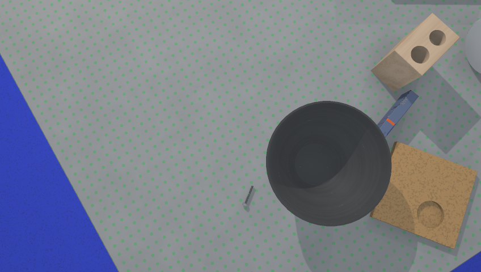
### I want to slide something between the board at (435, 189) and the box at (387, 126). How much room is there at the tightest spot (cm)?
2.1 centimetres

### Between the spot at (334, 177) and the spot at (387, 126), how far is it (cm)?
10.2 centimetres

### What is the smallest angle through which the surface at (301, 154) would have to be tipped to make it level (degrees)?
0°

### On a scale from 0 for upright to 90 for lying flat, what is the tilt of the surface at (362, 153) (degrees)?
33°

